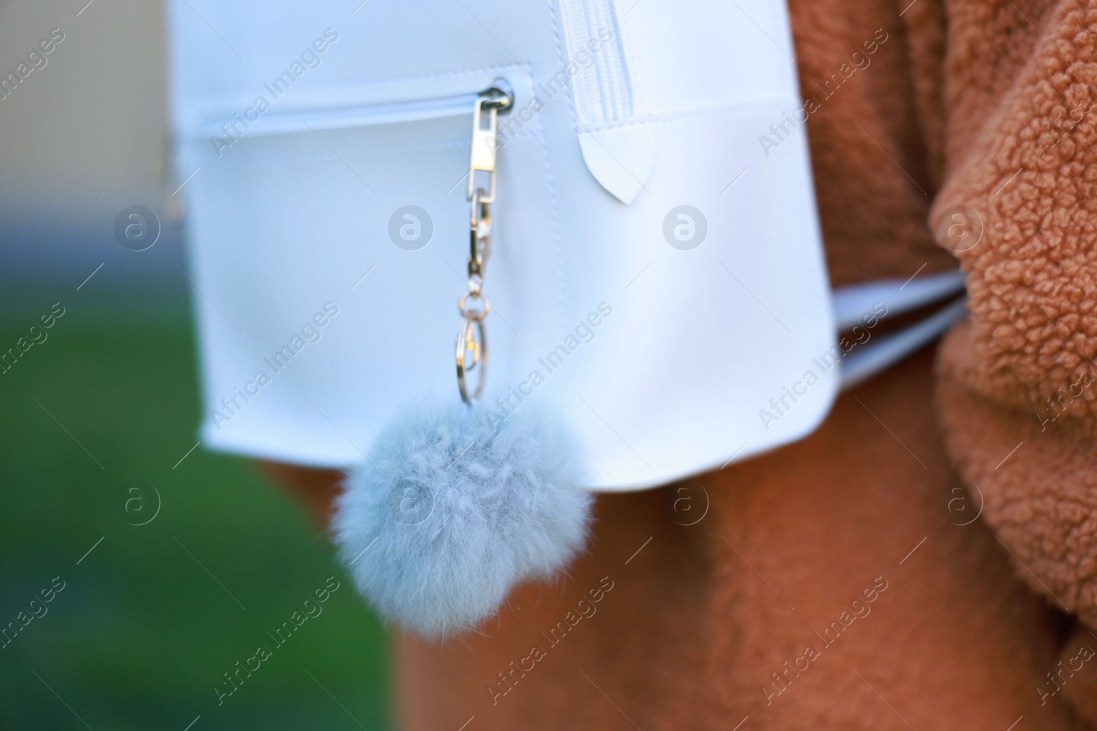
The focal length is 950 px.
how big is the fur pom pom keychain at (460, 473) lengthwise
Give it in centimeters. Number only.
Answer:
16.0
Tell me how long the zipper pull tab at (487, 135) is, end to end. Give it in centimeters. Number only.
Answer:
3.8
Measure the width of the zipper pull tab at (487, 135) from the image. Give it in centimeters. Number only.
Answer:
0.8
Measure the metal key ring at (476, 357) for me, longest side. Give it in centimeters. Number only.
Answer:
2.9
